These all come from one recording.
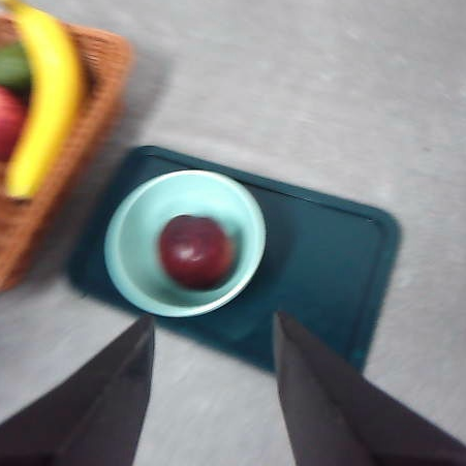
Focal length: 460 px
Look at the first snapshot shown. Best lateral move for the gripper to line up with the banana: left.
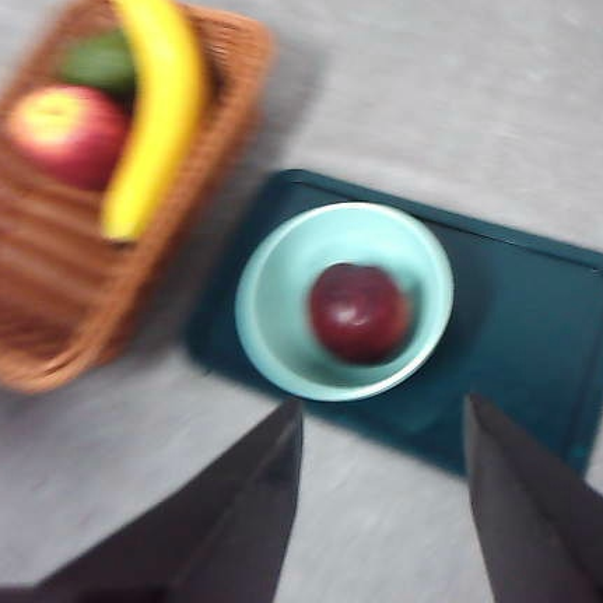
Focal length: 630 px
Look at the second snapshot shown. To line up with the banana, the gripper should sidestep left.
